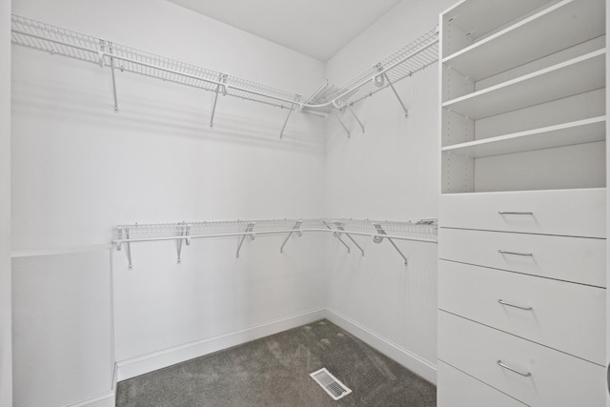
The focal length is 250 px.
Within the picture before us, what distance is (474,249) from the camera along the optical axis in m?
1.16

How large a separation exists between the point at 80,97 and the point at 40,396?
173cm

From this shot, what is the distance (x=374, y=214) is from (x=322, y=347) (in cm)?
124

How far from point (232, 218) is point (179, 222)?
421mm

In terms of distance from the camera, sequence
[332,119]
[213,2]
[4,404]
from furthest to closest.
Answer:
[332,119]
[213,2]
[4,404]

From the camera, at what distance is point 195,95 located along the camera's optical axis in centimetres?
206

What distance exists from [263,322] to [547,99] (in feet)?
8.36

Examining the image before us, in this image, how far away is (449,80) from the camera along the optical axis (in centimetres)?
137

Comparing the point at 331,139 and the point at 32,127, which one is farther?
the point at 331,139

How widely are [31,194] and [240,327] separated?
5.74 feet

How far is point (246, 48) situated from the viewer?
229 centimetres

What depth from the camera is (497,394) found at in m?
1.07

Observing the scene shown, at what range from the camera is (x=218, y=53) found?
2.16m

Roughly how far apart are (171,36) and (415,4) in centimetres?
187

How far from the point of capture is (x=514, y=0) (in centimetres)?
121

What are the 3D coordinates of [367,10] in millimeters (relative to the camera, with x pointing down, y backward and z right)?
(-1583, -2055, 511)

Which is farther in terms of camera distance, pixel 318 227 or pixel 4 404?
pixel 318 227

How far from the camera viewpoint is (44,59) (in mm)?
1561

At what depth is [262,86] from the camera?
234 cm

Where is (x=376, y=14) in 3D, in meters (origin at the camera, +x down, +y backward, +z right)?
(-1.59, -2.11, 0.60)

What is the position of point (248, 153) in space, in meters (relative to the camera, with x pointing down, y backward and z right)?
(-0.46, -2.31, -0.52)

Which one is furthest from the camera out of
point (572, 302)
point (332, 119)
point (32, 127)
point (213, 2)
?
point (332, 119)
